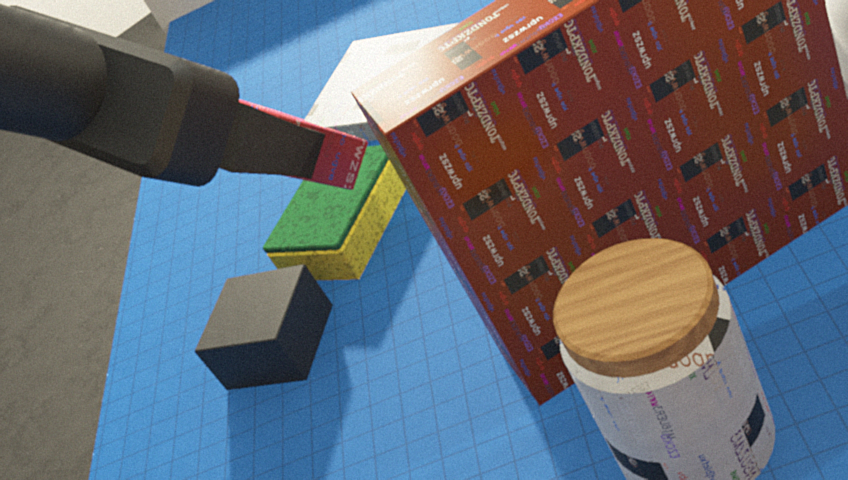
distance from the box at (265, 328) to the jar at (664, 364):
315 millimeters.
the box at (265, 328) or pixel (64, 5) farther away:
Pixel (64, 5).
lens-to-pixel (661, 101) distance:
542 millimeters.
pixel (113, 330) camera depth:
2358 millimeters.
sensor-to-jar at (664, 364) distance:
462 millimeters.
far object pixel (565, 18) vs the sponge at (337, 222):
The sponge at (337, 222).
